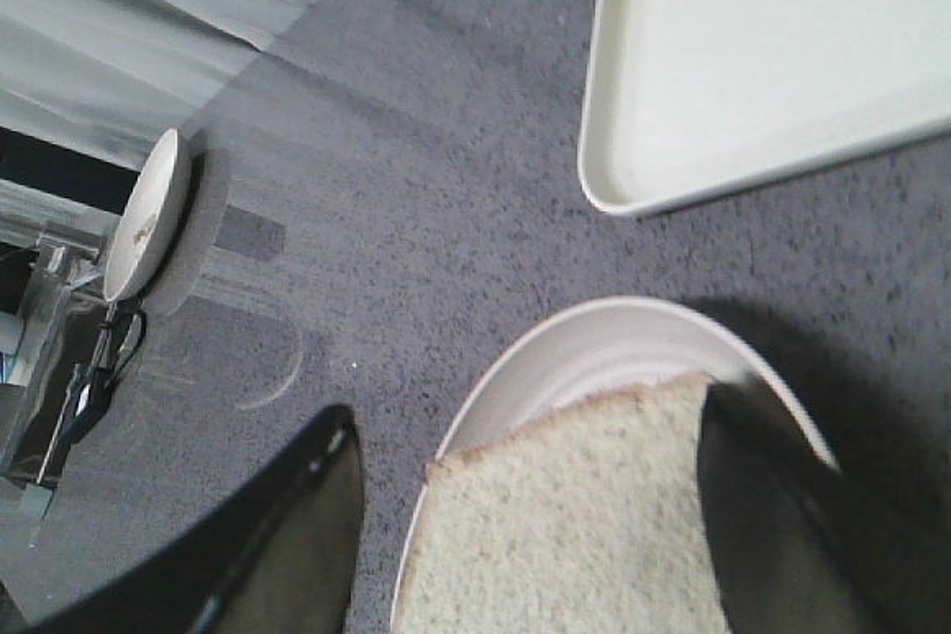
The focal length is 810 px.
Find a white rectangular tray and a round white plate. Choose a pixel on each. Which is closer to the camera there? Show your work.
White rectangular tray: pixel (837, 12), depth ≈ 26.3 cm
Round white plate: pixel (148, 225), depth ≈ 96.1 cm
Depths: 26.3 < 96.1
Closer to the camera: white rectangular tray
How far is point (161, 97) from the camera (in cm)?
102.1
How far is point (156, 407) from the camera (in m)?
0.734
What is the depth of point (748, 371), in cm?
21.3
